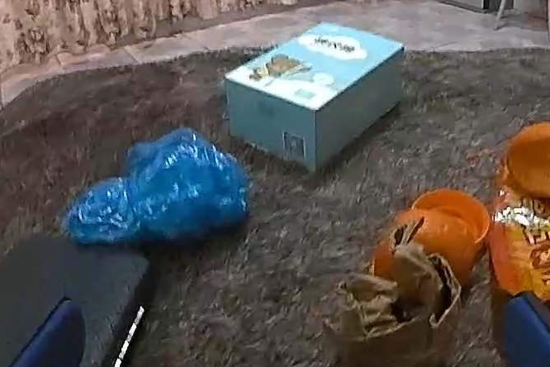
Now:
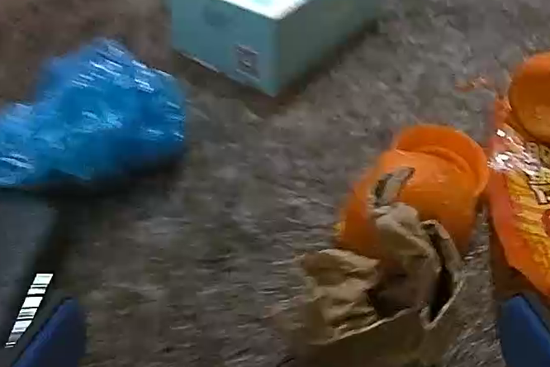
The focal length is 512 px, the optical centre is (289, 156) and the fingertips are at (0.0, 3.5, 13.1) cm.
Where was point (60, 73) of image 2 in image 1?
[147, 154]
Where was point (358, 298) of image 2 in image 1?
[384, 309]
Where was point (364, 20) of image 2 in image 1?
[388, 106]
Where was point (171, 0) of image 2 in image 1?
[227, 94]
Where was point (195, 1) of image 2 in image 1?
[249, 95]
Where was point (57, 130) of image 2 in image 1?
[147, 198]
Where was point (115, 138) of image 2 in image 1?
[194, 204]
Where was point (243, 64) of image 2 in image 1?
[290, 147]
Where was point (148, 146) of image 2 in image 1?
[222, 211]
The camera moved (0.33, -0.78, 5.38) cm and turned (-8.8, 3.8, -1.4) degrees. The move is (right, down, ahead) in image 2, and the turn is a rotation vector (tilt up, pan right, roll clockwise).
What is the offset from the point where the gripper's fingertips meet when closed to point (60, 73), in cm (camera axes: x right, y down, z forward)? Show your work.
Same point in image 1: (147, 154)
Lens distortion: too large to triangulate
Depth by eye ≈ 17.5 cm
Right of the camera ≈ -8.5 cm
Down from the camera ≈ -3.1 cm
From the fingertips = (right, down, depth) - fingertips = (-8.5, -3.1, 17.5) - (0.0, 3.5, 13.1) = (-8.5, -6.6, 4.4) cm
Between the fingers? no
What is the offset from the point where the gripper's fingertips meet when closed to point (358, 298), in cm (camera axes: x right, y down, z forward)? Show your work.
Same point in image 1: (384, 309)
Lens distortion: small
Without the rotation = (384, 309) rotated by (8.8, -3.8, 1.4) degrees = (344, 227)
Shift in y = 227 - 298 = -71 px
Pixels from centre = 227 - 156 = 71 px
Depth = (focal length × move down - pixels from centre × move ahead) / shift = (512 × (-0.78) - 71 × 5.38) / (-71) = (-399.36 - 381.98) / (-71) = -781.34 / (-71) = 11.0 cm
Right of the camera ≈ 1.5 cm
Down from the camera ≈ 3.2 cm
From the fingertips = (right, down, depth) - fingertips = (1.5, 3.2, 11.0) - (0.0, 3.5, 13.1) = (1.5, -0.3, -2.1) cm
Between the fingers? yes
